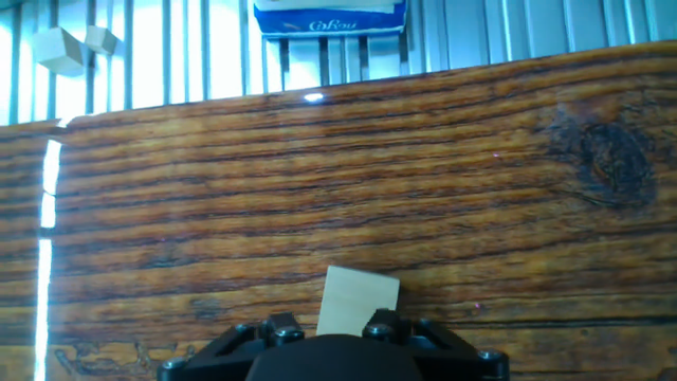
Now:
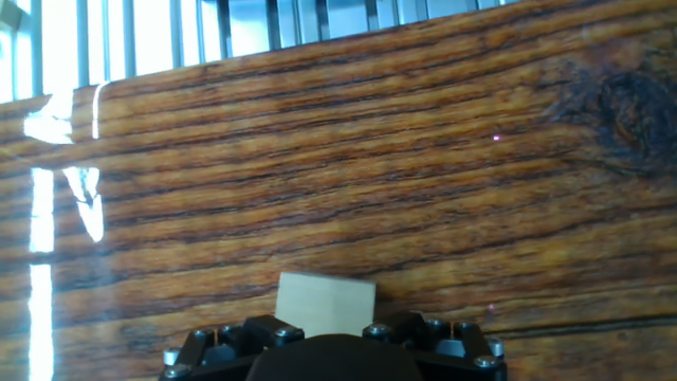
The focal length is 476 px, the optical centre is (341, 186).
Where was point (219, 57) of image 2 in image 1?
[279, 89]
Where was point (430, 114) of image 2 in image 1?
[446, 146]
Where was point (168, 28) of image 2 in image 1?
[238, 61]
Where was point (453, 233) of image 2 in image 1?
[459, 242]
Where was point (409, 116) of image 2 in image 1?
[430, 147]
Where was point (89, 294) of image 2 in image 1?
[166, 272]
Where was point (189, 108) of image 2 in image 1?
[253, 128]
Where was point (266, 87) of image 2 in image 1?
[316, 115]
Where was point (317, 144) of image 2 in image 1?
[355, 164]
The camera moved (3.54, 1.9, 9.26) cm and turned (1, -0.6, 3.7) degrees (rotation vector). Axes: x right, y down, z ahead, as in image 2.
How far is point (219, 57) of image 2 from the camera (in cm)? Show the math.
Same point in image 1: (279, 89)
Lens distortion: small
With the camera's turn undone = (279, 89) rotated by (-1, 0.6, -3.7) degrees = (278, 102)
Disparity in x = 278 − 219 = 59 px
Pixels from centre = 278 − 341 = -63 px
Depth = (focal length × move right − pixels from centre × move ahead) ÷ disparity = (476 × 3.54 − (-63) × 9.26) ÷ 59 = (1685.04 − (-583.38)) ÷ 59 = 2268.42 ÷ 59 = 38.4 cm
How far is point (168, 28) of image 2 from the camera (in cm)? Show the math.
Same point in image 1: (238, 61)
Lens distortion: small
With the camera's turn undone = (238, 61) rotated by (-1, 0.6, -3.7) degrees = (236, 77)
Disparity in x = 236 − 168 = 68 px
Pixels from centre = 236 − 341 = -105 px
Depth = (focal length × move right − pixels from centre × move ahead) ÷ disparity = (476 × 3.54 − (-105) × 9.26) ÷ 68 = (1685.04 − (-972.3)) ÷ 68 = 2657.34 ÷ 68 = 39.1 cm
